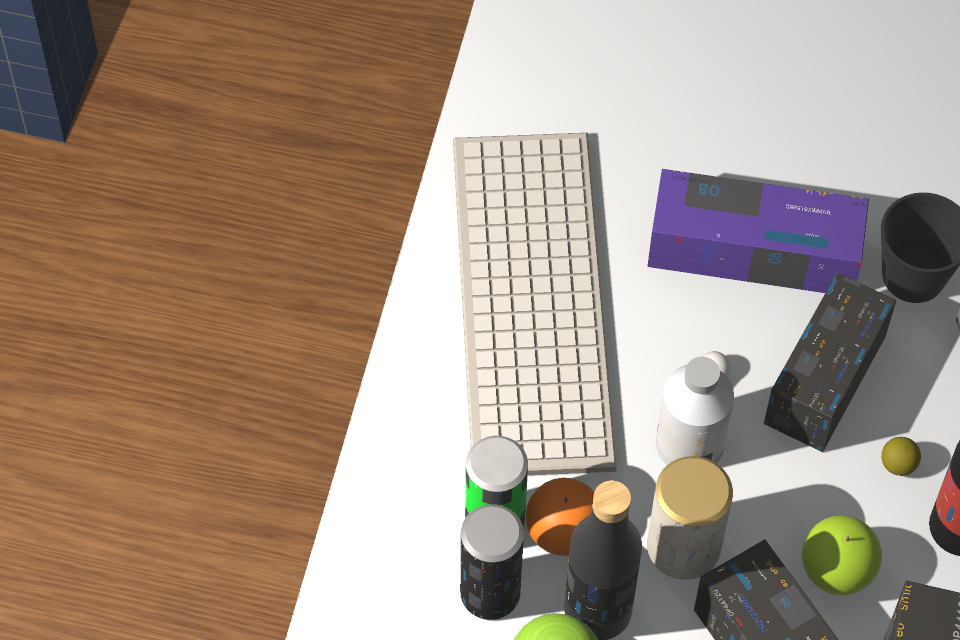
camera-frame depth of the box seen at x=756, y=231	2.5 meters.
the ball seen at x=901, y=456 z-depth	2.4 meters.
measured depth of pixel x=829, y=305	2.4 meters.
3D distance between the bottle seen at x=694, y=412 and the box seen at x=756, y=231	0.2 meters.
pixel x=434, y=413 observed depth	2.4 meters.
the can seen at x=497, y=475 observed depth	2.3 meters.
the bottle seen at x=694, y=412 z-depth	2.3 meters.
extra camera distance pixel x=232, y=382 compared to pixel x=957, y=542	0.8 meters.
